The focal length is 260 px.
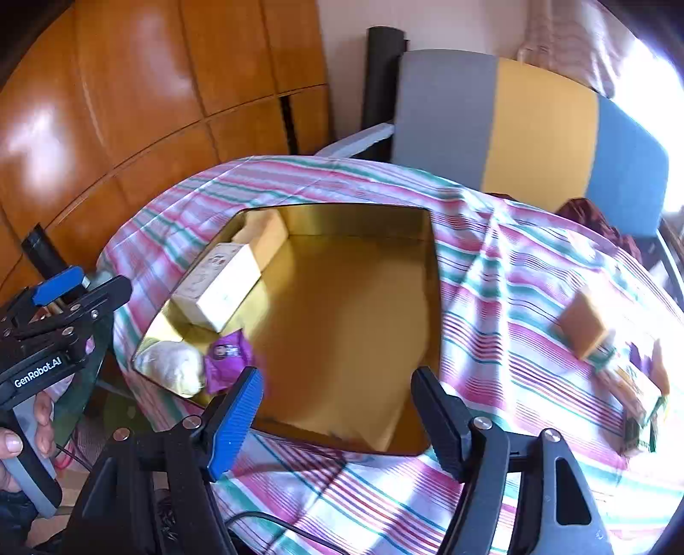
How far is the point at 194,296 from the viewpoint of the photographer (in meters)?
0.242

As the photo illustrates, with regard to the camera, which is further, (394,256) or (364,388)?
(394,256)

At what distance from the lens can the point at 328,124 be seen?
1204 millimetres

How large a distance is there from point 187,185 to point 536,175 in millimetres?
1107

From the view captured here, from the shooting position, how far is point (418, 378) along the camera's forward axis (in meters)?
0.102

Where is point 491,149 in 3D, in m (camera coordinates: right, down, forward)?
(0.524, -0.503, 0.668)

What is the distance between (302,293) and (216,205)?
0.358 meters

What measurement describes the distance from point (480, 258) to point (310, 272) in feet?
0.699

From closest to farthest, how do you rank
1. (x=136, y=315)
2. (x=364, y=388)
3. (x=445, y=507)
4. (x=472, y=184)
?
(x=445, y=507) → (x=364, y=388) → (x=136, y=315) → (x=472, y=184)

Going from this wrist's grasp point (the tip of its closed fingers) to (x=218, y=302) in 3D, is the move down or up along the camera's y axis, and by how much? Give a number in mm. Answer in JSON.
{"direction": "up", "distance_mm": 32}

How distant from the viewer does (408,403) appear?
0.205 metres

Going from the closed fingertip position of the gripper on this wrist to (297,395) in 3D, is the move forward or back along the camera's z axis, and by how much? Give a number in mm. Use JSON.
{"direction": "forward", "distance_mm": 92}

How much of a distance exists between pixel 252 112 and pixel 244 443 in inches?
44.51

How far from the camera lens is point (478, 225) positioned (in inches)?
12.87

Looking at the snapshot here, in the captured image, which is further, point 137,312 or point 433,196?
point 433,196

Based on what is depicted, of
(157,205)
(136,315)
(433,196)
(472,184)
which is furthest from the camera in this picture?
(472,184)

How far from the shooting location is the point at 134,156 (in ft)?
1.827

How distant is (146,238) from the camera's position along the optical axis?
0.465 m

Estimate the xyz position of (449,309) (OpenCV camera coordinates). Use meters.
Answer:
(0.118, 0.012, 0.255)

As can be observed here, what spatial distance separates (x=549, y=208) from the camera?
24.85 inches

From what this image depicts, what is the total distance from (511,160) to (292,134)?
3.093 ft

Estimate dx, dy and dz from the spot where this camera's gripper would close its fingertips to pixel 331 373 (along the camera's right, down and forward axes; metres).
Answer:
(-0.005, 0.032, 0.104)

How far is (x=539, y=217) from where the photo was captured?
0.385 metres

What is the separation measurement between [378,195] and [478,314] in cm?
27.7

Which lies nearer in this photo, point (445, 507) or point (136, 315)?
point (445, 507)

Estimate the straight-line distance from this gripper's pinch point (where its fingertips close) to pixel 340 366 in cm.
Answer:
11.1

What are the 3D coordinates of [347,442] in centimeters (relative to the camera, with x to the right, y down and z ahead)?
(0.9, 11.8, 19.0)
